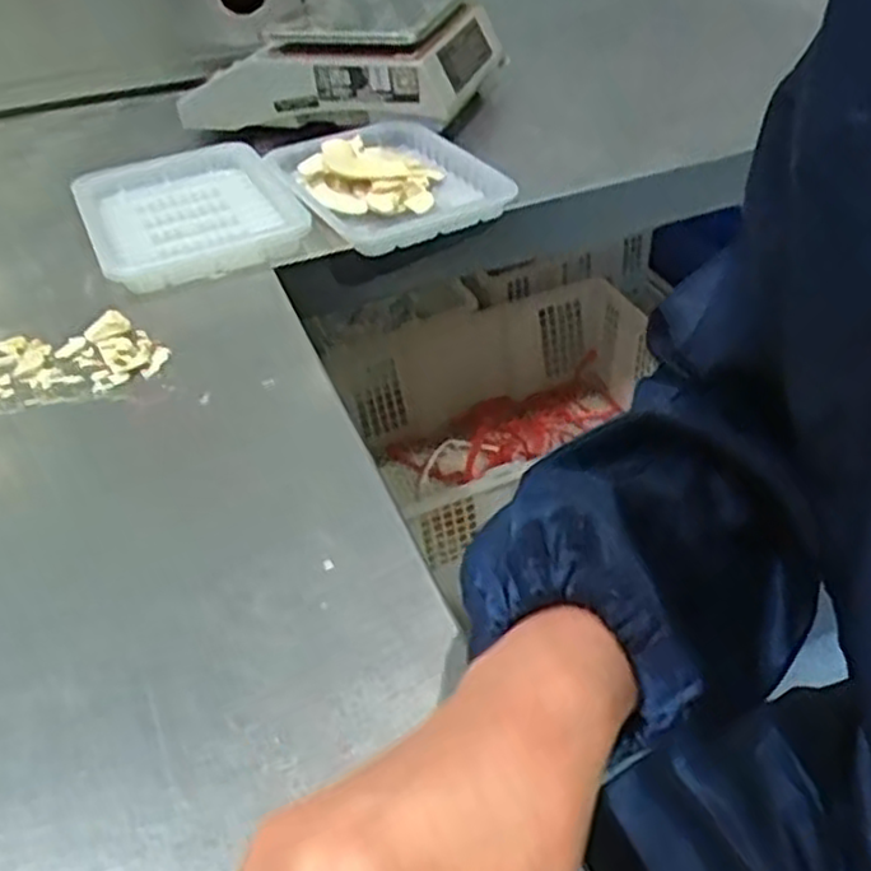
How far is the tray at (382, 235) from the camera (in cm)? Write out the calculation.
Edge pixels: (265, 157), (516, 195)
Real size: about 19.1 cm
Size in pixels = sqrt((516 - 265)^2 + (195 - 157)^2) = 254 px
Focal length: about 900 px
Depth = focal length * real size / size in pixels = 900 * 19.1 / 254 = 67.7 cm
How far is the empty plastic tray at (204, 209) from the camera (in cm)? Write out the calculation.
Edge pixels: (90, 242), (294, 194)
Real size: about 14.8 cm
Size in pixels = sqrt((294 - 90)^2 + (242 - 194)^2) = 210 px
Depth = focal length * real size / size in pixels = 900 * 14.8 / 210 = 63.4 cm
